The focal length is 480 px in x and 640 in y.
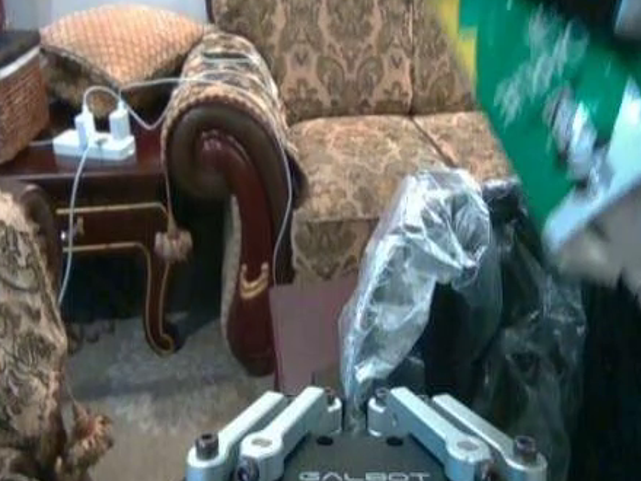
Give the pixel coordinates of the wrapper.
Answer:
(538, 59)

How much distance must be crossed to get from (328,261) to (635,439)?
108.4 centimetres

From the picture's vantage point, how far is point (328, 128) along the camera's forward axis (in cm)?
168.5

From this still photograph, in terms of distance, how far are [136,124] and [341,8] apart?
2.656ft

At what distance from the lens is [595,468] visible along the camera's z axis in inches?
10.11

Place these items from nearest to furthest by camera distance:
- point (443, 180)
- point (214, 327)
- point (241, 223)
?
point (443, 180) → point (241, 223) → point (214, 327)

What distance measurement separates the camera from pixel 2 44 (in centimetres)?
131.1

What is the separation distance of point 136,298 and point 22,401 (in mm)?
818

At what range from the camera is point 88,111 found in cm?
127.0

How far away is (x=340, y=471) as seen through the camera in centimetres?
13.0

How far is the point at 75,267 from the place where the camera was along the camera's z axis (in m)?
1.37

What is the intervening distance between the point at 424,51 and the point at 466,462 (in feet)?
5.99

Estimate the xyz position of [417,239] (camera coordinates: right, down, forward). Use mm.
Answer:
(43, 0, 210)

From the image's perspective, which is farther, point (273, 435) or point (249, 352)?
point (249, 352)

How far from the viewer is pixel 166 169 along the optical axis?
4.033 feet

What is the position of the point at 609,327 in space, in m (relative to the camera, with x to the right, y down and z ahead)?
(0.155, 0.035, 0.251)

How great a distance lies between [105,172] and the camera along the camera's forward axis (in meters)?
1.26

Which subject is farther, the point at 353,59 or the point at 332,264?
the point at 353,59
